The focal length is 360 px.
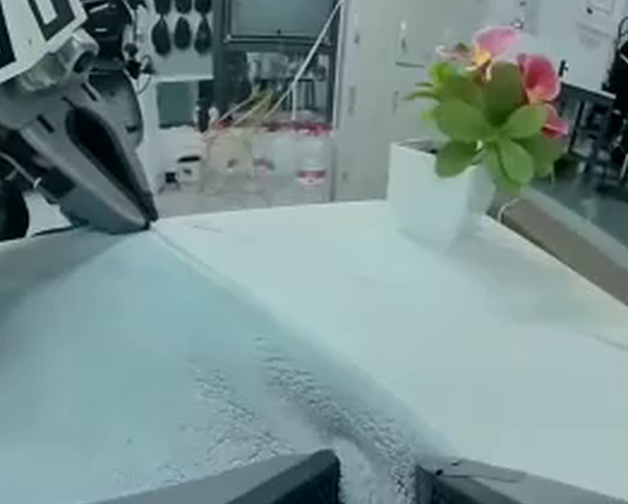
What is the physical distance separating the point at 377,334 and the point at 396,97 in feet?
7.856

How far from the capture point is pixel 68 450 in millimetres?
115

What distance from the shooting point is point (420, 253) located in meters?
0.251

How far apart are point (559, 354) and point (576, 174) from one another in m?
3.395

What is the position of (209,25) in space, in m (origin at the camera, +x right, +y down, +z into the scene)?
(-0.868, -1.789, 2.670)

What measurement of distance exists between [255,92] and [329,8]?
0.884 metres

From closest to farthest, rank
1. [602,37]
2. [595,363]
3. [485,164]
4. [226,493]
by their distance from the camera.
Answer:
[226,493] < [595,363] < [485,164] < [602,37]

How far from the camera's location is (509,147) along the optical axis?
189 millimetres

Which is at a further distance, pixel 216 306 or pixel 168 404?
pixel 216 306

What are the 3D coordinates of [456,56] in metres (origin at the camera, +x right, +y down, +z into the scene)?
(0.090, -0.132, 0.214)

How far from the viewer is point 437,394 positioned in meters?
0.139

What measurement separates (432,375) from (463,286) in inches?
3.32

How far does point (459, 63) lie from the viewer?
21.1 centimetres

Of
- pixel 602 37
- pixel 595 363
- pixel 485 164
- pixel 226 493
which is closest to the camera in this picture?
pixel 226 493

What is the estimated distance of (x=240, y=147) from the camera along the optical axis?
2.539 meters

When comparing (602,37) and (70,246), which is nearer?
(70,246)

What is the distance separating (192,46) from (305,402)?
3.269 metres

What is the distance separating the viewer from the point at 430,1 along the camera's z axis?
6.438 ft

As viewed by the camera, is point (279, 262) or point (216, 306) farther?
point (279, 262)

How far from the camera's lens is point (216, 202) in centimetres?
253.1

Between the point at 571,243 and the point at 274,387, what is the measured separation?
2.005 metres

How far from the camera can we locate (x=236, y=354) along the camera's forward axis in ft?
0.500

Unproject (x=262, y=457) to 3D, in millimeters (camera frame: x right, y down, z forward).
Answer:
(-20, 72, 119)
